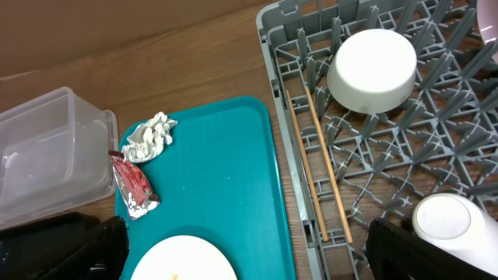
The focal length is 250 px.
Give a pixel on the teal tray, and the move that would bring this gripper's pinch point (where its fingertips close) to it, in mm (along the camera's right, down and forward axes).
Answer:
[225, 179], offset (-35, 33, 334)

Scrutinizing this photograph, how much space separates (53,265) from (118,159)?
0.438 metres

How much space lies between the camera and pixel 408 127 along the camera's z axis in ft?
1.191

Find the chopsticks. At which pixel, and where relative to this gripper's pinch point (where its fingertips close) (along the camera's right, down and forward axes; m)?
[327, 164], offset (0.118, 0.003, 0.270)

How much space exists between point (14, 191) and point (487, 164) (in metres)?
0.862

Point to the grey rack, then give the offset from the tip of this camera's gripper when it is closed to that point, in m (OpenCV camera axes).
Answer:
[435, 147], offset (0.236, -0.023, 0.217)

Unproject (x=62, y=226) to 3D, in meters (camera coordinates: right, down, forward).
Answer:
(-0.360, 0.172, 0.489)

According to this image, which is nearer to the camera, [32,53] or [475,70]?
[475,70]

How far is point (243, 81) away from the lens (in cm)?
48.7

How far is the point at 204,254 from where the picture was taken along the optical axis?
0.386m

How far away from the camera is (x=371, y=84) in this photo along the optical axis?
0.322 metres

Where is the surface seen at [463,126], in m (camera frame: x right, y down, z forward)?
(0.294, -0.016, 0.340)

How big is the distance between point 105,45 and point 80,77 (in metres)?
0.104

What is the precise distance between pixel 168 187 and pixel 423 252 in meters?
0.435

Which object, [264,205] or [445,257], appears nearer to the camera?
[445,257]

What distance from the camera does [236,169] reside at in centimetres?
43.0

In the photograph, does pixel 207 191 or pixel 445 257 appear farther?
pixel 207 191

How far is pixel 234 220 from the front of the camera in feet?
1.320

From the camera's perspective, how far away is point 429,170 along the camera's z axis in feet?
1.105

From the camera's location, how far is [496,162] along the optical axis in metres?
0.312
